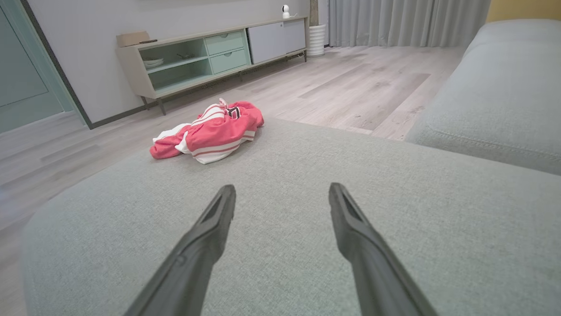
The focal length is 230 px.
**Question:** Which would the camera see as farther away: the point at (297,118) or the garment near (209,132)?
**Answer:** point at (297,118)

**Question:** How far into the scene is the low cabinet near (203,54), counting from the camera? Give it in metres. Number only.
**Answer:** 2.02

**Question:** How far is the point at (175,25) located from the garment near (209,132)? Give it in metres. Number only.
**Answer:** 2.14

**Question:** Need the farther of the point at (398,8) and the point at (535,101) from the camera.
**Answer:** point at (398,8)

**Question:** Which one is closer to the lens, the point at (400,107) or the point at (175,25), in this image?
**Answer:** point at (400,107)

